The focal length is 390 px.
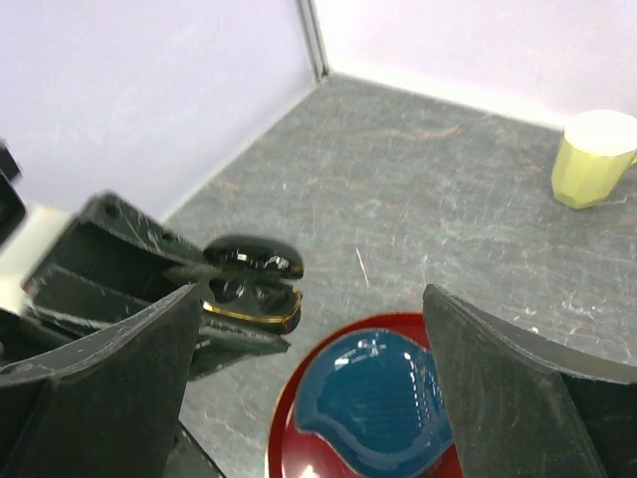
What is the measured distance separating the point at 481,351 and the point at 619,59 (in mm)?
658

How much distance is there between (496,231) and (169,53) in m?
0.616

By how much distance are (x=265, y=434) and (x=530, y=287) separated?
1.233 feet

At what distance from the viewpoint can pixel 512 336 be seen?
9.3cm

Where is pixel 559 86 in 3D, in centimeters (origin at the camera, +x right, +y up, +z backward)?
(39.4, 24.9, -62.3)

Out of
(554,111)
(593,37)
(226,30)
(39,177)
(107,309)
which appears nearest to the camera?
(107,309)

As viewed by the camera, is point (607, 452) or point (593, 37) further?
point (593, 37)

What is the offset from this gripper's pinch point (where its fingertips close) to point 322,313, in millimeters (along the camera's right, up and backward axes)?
(11, -80, -388)

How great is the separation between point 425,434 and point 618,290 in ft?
0.973

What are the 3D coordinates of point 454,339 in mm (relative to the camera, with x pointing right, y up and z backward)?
(41, -30, -116)

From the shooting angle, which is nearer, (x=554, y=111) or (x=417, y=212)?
(x=417, y=212)

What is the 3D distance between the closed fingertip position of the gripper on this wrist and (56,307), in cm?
12.3

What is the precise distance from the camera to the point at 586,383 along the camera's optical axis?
0.060 m

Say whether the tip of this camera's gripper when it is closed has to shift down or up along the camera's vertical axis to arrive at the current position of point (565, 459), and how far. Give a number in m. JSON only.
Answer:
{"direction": "down", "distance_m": 0.018}

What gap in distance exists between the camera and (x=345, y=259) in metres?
0.582

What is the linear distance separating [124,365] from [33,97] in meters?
0.642

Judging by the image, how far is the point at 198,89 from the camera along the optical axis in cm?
74.7

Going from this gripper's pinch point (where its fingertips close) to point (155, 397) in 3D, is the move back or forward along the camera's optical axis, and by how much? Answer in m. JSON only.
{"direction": "back", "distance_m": 0.043}

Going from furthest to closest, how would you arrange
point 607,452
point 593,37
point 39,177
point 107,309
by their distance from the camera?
point 39,177 > point 593,37 > point 107,309 > point 607,452

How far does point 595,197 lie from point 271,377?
486mm

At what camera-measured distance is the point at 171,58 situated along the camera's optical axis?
0.684 metres

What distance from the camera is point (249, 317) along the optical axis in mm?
192

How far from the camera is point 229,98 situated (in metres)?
0.807

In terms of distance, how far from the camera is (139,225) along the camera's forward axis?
0.215 meters

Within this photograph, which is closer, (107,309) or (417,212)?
(107,309)

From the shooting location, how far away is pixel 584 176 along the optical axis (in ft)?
1.584

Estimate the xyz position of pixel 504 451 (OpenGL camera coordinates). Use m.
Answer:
(0.042, -0.047, -0.086)
